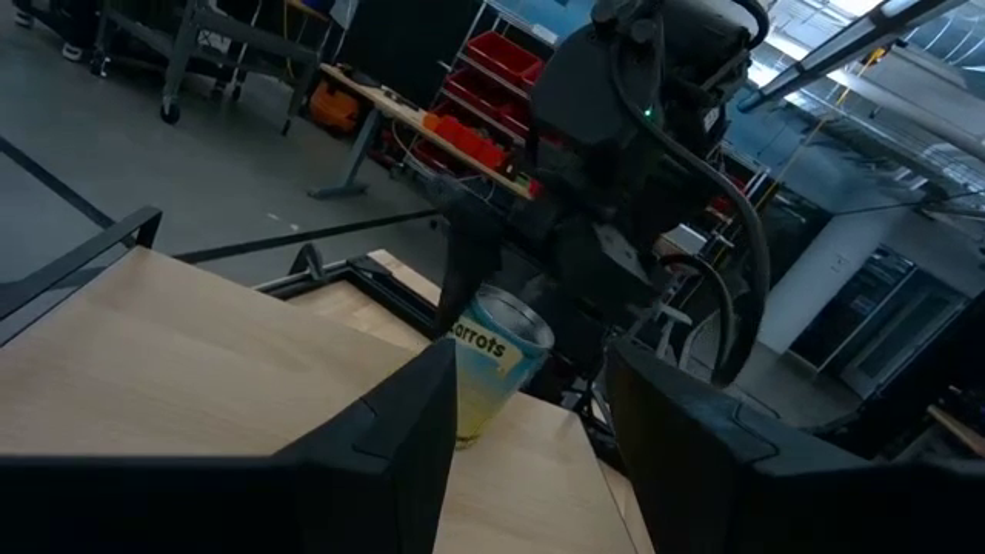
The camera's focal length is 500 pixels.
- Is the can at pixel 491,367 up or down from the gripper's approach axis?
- down
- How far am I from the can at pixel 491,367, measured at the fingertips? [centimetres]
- 22.4 cm
